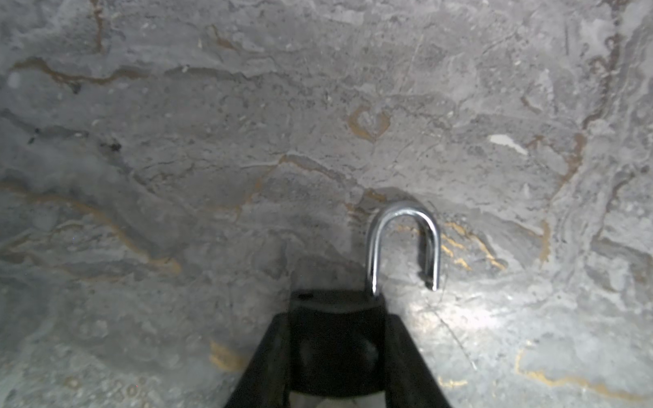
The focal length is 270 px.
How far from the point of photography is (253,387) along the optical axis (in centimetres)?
7.2

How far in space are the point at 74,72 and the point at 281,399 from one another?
12.1cm

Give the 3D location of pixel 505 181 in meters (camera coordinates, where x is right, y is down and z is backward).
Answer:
(0.065, -0.008, -0.095)

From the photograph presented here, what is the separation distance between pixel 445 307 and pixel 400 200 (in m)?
0.040

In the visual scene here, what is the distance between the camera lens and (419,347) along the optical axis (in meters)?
0.102

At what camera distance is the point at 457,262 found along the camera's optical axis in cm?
9.9

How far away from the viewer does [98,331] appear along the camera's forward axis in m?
0.105

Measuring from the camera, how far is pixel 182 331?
10.4 cm

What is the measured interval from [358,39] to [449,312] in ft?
0.320

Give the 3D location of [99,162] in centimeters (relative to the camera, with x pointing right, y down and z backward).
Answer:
(-7.9, -1.4, -9.9)

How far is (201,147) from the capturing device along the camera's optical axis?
0.319 feet

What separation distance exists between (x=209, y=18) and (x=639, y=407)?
204 millimetres

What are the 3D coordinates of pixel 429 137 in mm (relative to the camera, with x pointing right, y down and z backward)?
(37, -23, -95)

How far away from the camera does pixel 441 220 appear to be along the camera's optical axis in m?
0.097

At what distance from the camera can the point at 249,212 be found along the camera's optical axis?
0.325ft

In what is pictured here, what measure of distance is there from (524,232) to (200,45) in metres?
0.132

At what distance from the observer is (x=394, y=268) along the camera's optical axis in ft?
0.327

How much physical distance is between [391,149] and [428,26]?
0.141 feet
